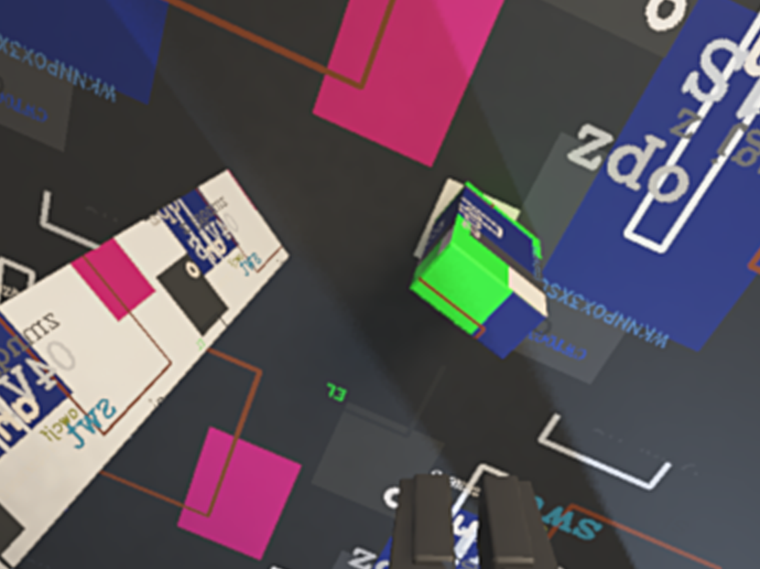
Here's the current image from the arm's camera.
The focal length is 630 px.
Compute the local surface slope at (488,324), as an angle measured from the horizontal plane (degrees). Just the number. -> 0
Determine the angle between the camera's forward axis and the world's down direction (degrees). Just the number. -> 27
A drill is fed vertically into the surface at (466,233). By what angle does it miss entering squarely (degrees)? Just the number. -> 90
